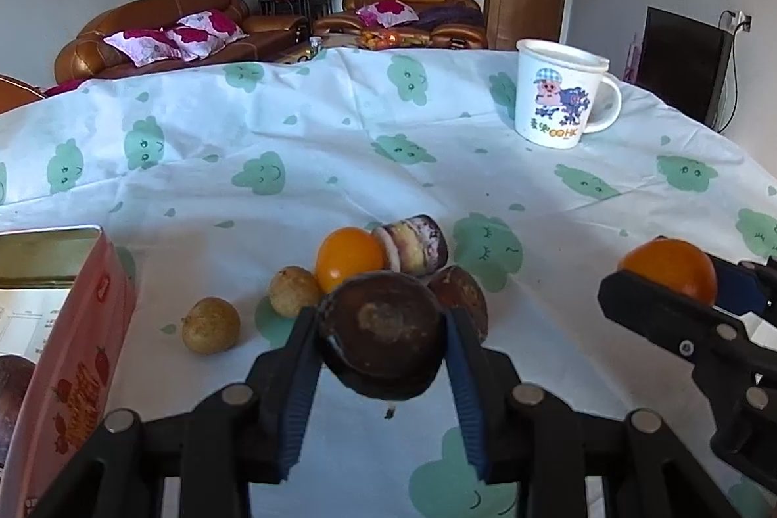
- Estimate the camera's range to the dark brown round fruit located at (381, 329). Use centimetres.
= 11
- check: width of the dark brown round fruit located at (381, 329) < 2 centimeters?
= no
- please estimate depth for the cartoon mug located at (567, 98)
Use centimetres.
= 35
